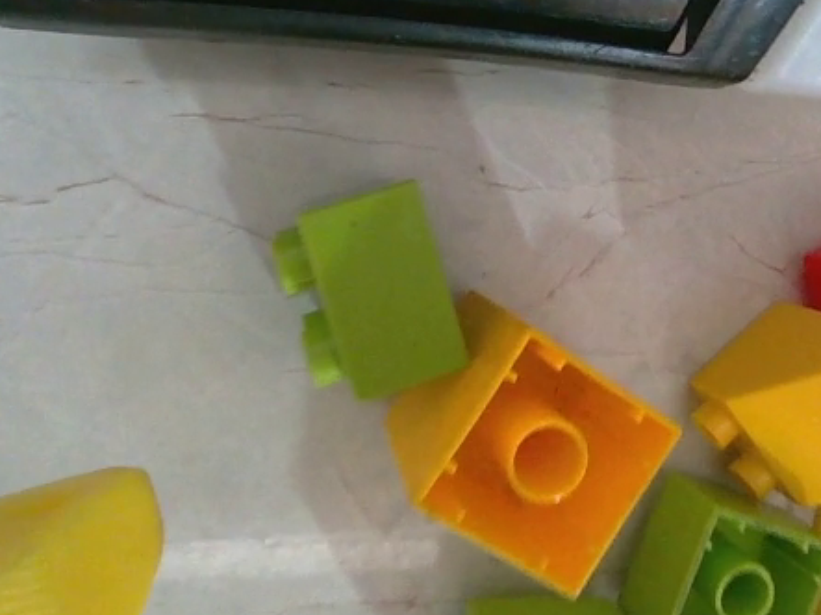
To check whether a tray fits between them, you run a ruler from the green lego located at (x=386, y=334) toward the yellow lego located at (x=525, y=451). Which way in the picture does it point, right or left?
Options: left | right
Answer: right
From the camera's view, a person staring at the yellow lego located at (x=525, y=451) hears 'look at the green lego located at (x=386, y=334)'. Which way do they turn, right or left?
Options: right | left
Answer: left
